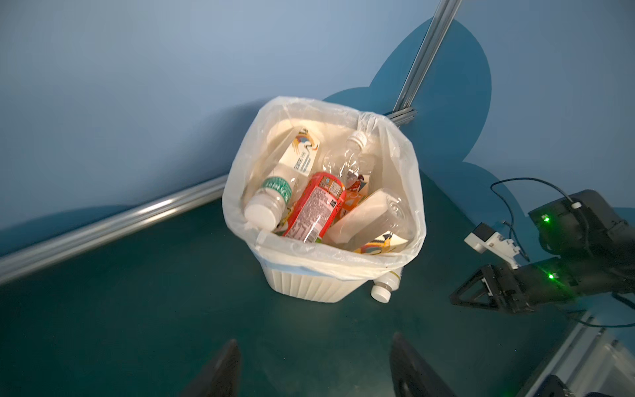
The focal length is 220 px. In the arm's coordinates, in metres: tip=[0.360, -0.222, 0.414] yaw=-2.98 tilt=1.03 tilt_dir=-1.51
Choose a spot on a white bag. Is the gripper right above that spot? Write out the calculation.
White bag: pixel (285, 113)
Spot straight below the gripper: (280, 351)
Error right in the picture ≈ -0.025 m (measured in the arm's xy plane; from this camera angle, the point appears right of the landing spot)
Error up in the picture ≈ 0.292 m
Picture right, in the arm's axes = (cos(yaw), sin(yaw)) = (cos(-2.98), sin(-2.98)) = (-0.987, -0.161)
Picture up, in the arm's axes = (-sin(yaw), cos(yaw)) = (0.161, -0.987)
Move = error right · picture right + error up · picture up = -0.025 · (-0.987, -0.161) + 0.292 · (0.161, -0.987) = (0.072, -0.284) m
New position = tip + move = (0.360, -0.222) + (0.072, -0.284) = (0.432, -0.506) m
Length of the move = √(0.072² + (-0.284)²) = 0.293 m
Lined up (within 0.02 m)? 0.293 ≥ 0.02, so no
